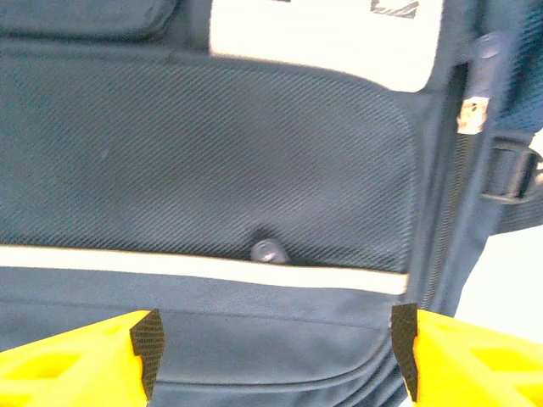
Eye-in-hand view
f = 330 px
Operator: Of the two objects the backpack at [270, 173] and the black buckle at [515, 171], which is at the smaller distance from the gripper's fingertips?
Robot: backpack
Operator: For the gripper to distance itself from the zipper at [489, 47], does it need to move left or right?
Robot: left
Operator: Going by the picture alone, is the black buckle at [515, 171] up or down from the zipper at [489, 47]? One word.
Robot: down
